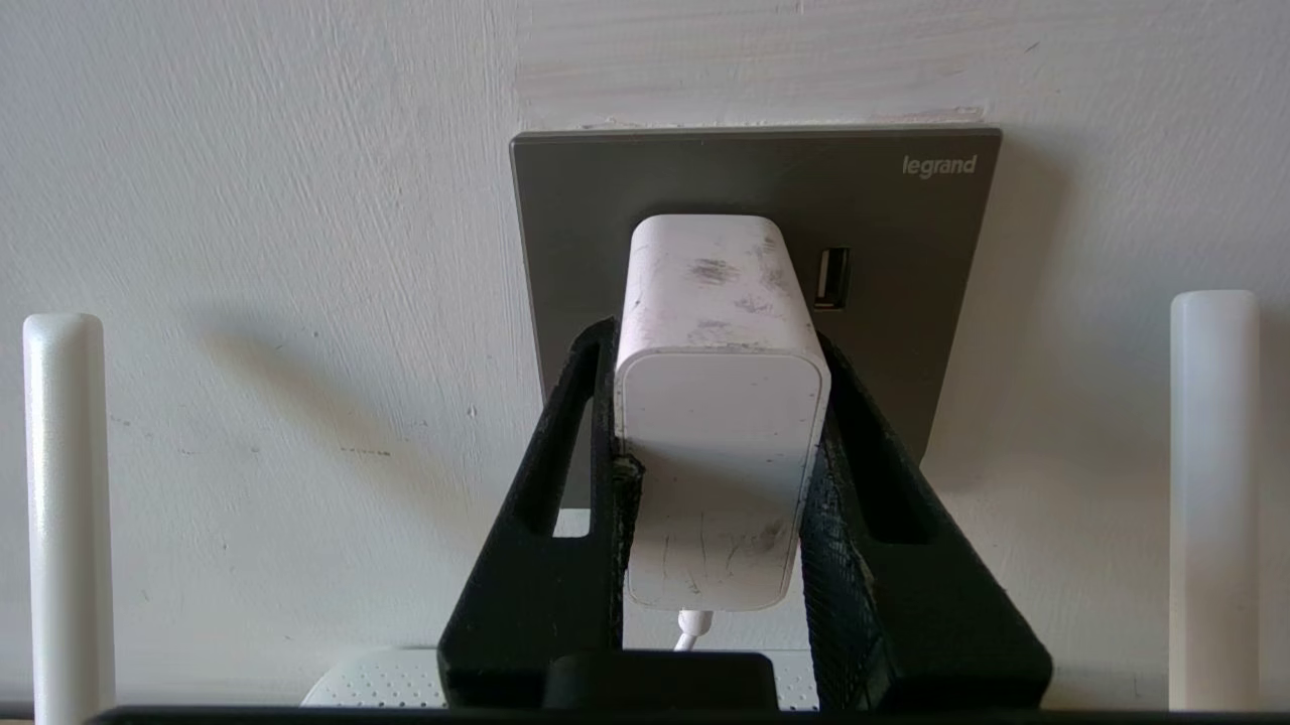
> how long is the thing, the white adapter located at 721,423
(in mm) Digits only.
66
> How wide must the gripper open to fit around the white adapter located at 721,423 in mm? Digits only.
27
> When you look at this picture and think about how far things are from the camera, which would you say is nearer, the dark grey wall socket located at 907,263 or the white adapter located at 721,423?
white adapter
